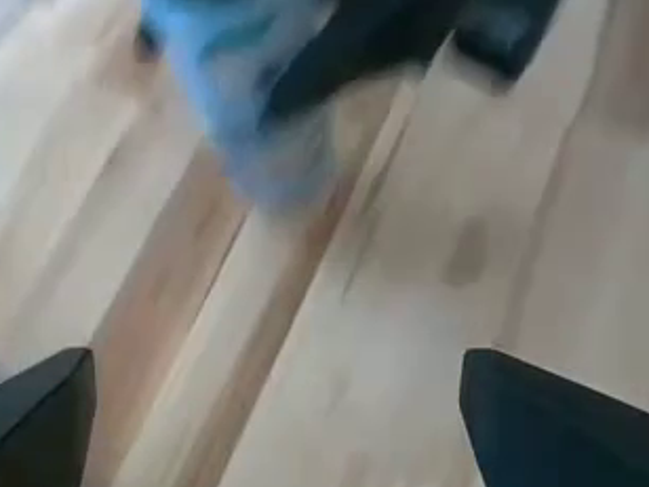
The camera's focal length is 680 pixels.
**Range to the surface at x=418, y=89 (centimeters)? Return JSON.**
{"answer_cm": 39.0}

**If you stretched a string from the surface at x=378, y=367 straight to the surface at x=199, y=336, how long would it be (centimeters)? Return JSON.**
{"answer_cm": 8.6}

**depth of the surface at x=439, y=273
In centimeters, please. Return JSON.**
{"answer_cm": 34.4}

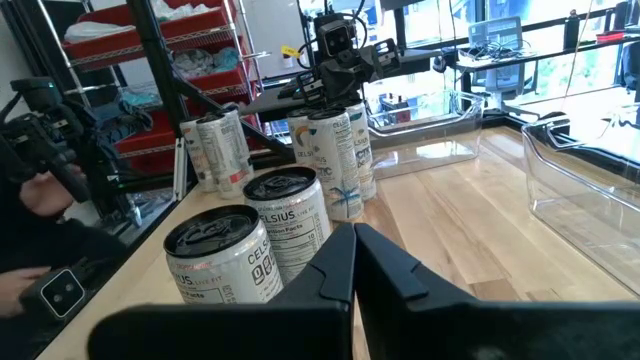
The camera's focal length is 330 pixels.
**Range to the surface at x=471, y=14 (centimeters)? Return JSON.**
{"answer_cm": 297.6}

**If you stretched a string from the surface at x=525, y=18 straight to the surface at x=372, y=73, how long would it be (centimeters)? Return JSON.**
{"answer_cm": 314.4}

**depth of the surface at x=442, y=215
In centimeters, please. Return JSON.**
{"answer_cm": 43.7}

